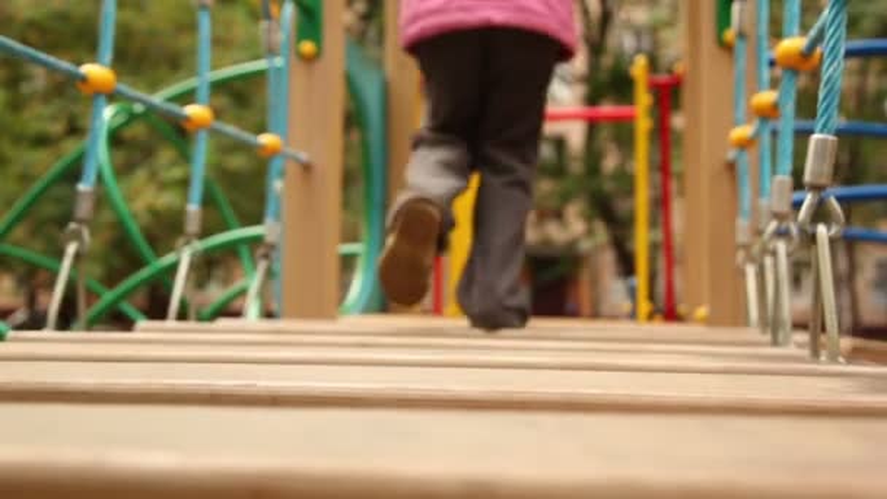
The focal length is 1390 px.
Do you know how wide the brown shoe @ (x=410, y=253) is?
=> 7 cm or so.
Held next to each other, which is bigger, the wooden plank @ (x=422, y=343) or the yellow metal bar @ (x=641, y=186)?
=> The wooden plank wins.
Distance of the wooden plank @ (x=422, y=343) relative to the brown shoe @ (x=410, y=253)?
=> Close to 22 cm.
